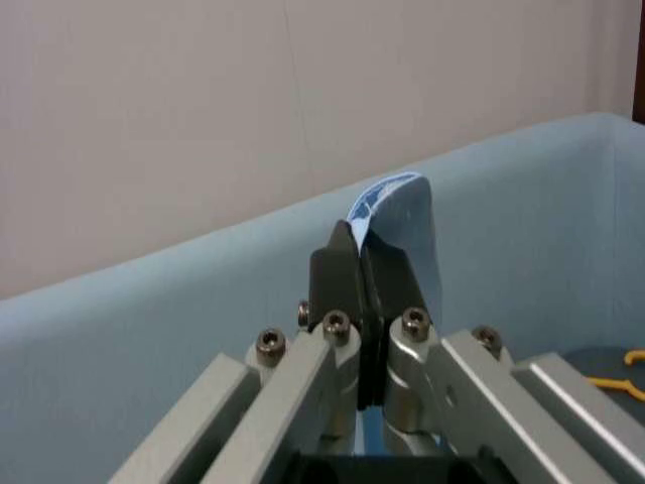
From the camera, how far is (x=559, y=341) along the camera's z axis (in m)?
0.73

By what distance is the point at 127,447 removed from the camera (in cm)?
55.8

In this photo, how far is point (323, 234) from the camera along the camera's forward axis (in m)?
0.59

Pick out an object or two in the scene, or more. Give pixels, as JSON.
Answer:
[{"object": "blue cloth", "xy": [397, 207]}]
